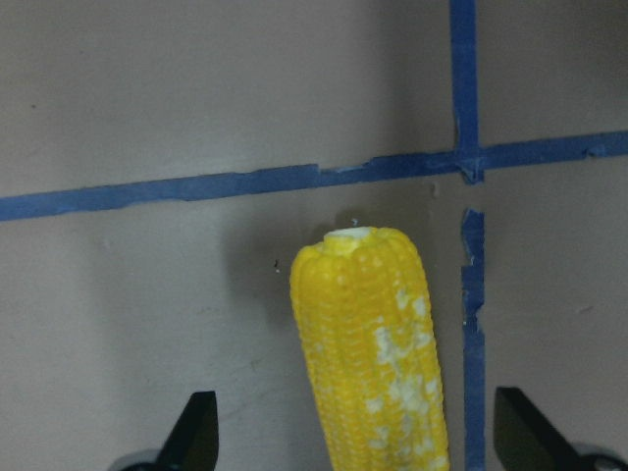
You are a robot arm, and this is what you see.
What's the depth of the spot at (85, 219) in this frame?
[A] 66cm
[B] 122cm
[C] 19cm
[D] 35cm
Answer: C
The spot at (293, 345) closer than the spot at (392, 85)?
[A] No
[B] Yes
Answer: A
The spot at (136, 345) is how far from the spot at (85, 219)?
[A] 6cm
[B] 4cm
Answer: A
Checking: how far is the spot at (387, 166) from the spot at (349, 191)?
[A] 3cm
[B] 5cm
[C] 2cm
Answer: C
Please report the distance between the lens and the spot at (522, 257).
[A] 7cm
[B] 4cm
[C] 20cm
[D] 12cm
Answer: C
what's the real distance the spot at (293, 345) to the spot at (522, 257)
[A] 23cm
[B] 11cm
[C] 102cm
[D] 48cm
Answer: B
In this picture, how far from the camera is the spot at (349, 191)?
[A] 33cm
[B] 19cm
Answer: B
